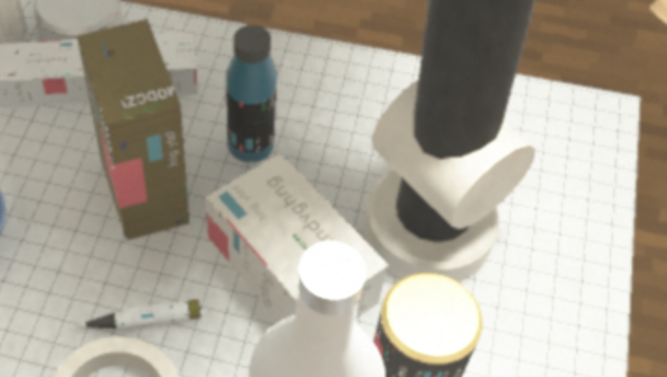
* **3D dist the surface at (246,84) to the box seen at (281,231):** 4.9 inches
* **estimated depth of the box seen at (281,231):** 29.7 inches
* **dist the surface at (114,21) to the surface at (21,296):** 11.5 inches
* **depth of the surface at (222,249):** 31.6 inches
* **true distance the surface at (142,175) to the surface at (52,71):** 7.3 inches
